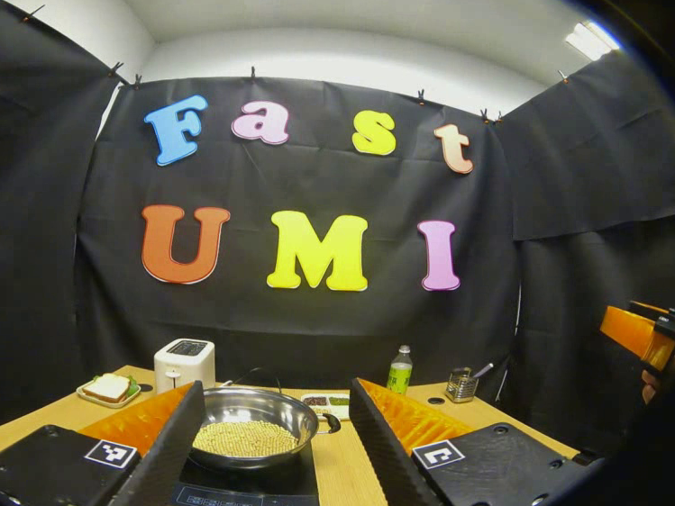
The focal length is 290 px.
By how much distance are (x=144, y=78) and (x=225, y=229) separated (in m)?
1.02

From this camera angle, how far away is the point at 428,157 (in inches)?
41.98

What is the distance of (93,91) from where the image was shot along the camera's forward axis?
66.1cm

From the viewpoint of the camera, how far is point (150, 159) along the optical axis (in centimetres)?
84.9

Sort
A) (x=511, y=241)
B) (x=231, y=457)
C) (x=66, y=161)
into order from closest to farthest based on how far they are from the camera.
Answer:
1. (x=231, y=457)
2. (x=66, y=161)
3. (x=511, y=241)

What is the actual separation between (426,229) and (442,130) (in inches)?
20.67

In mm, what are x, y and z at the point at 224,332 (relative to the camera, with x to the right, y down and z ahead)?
(-353, 292, 835)

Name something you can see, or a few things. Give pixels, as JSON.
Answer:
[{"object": "cooktop", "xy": [248, 491]}]

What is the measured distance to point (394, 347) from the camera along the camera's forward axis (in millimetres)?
941

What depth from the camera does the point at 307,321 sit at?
911 mm

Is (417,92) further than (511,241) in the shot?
Yes

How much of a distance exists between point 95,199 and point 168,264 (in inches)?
16.82

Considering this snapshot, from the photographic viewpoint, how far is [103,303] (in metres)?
0.71

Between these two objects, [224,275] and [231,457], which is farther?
[224,275]

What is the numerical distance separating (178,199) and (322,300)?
0.63 metres

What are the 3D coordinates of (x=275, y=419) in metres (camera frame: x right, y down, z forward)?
(-0.111, 0.387, 0.488)

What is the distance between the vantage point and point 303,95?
3.377ft

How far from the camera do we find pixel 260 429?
1.481 ft
